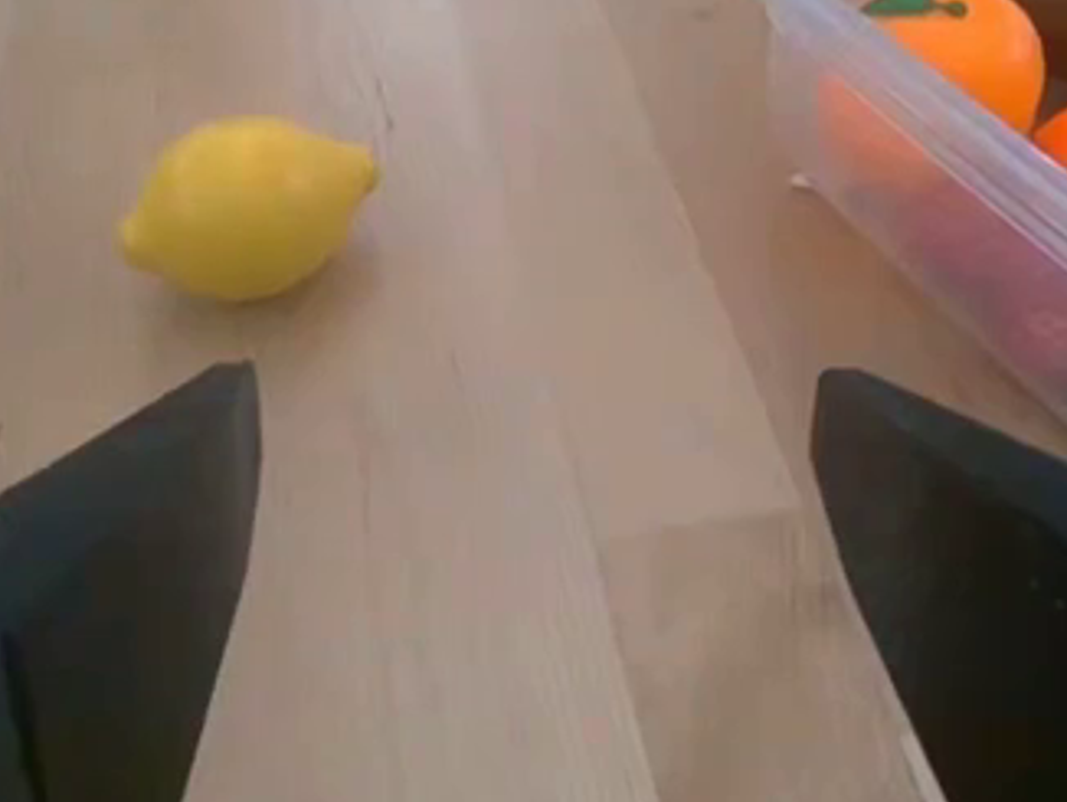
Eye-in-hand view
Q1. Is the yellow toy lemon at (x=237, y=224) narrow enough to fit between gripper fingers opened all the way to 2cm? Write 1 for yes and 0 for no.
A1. 0

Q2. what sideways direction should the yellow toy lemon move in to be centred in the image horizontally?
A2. Right.

